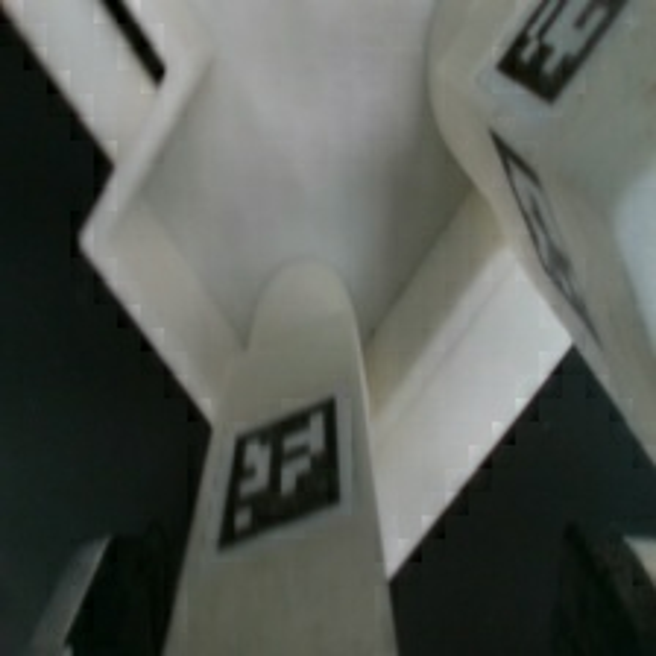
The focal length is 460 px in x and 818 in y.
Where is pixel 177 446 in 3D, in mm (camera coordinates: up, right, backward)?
(-22, -50, -149)

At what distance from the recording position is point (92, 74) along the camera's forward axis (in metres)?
0.10

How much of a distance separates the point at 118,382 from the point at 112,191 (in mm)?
50

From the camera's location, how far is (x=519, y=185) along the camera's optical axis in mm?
77

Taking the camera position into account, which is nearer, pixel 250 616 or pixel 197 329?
pixel 250 616

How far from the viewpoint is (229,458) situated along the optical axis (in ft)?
0.30

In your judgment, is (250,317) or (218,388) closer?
(218,388)

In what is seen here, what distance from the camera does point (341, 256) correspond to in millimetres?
137

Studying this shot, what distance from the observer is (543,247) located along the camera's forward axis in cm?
7.8

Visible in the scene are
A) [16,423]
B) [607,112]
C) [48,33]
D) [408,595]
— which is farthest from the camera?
[408,595]

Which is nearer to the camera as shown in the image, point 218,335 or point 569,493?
point 218,335

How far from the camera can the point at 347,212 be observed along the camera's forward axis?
0.13 m

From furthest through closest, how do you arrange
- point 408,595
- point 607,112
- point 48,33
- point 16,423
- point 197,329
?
point 408,595
point 16,423
point 197,329
point 48,33
point 607,112

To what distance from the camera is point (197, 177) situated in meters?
0.13

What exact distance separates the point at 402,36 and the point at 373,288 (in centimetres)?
4.1

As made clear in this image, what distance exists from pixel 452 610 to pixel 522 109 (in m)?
0.13

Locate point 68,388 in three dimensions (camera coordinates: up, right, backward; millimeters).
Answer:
(-11, -81, -142)

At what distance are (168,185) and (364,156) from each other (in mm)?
55

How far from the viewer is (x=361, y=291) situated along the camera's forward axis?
14.0cm

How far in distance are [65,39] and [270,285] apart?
60 mm

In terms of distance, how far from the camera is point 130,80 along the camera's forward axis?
10.6 centimetres

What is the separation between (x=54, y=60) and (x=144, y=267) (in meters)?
0.03

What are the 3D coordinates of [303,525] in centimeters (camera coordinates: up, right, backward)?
(-1.9, -0.5, -7.6)
